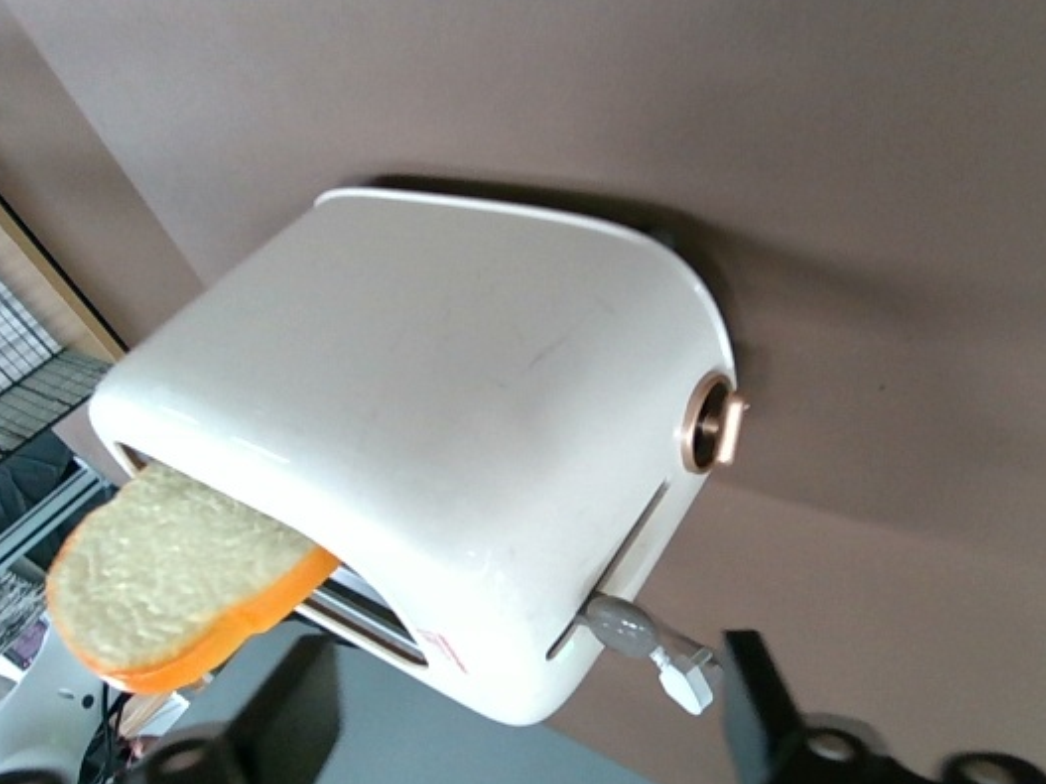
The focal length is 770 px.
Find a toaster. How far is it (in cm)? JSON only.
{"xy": [477, 392], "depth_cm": 23.9}
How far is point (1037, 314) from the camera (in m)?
0.241
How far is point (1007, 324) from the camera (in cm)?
24.9
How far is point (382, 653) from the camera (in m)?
0.301
